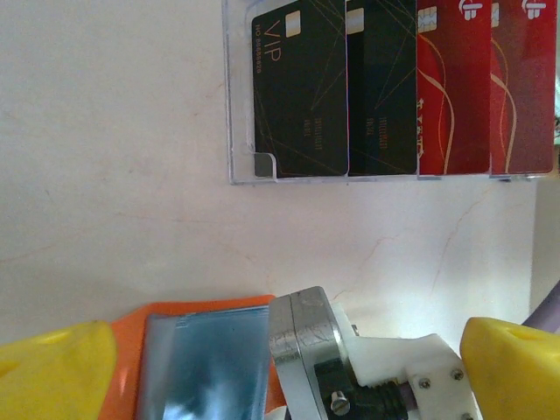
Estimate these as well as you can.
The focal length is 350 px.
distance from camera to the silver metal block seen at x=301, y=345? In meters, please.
It's about 0.102 metres away.

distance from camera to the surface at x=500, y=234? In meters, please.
It's about 0.437 metres away.

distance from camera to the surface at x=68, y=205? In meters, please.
It's about 0.133 metres away.

